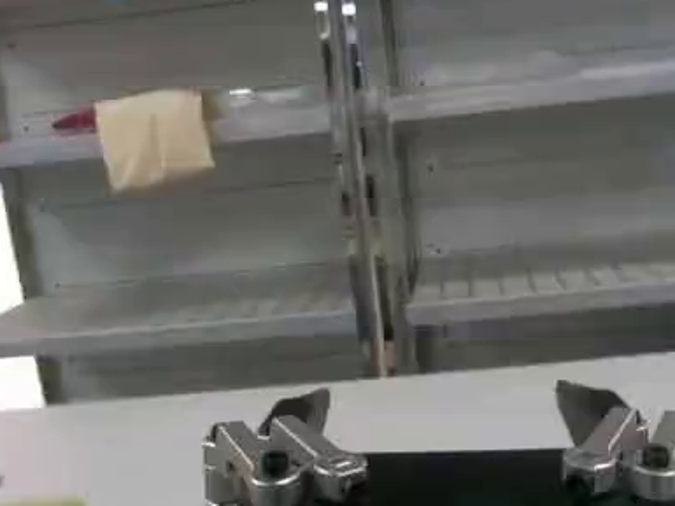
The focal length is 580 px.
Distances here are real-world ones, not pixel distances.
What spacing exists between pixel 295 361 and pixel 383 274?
60.4cm

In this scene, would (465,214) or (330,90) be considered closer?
(330,90)

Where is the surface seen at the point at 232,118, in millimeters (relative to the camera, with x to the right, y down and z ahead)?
(-178, -235, 1073)

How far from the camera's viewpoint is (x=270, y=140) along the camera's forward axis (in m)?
1.434

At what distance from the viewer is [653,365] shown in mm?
521

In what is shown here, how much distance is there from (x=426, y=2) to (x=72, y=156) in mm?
806

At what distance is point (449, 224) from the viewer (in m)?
1.385

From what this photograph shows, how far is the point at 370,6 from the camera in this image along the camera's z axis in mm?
962

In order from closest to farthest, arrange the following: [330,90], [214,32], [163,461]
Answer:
1. [163,461]
2. [330,90]
3. [214,32]

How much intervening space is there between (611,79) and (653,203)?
487 millimetres

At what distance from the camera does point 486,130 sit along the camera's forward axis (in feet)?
4.345

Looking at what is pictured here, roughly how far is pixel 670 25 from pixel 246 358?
1.280 meters

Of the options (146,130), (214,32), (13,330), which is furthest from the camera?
(214,32)

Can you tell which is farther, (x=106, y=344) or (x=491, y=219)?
(x=491, y=219)

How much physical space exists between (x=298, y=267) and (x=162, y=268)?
34.9cm

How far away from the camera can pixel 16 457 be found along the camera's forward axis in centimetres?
55.8

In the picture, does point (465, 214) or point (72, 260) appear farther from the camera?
point (72, 260)

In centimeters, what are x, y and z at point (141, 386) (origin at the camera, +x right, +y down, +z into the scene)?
(-49.8, 34.6, 158.2)

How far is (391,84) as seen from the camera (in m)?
1.351

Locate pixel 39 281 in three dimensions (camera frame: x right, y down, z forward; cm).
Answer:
(-74.5, 7.4, 160.7)

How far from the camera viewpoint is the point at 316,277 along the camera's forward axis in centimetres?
138.1

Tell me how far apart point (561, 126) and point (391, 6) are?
0.478m

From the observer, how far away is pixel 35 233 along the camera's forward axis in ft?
5.224
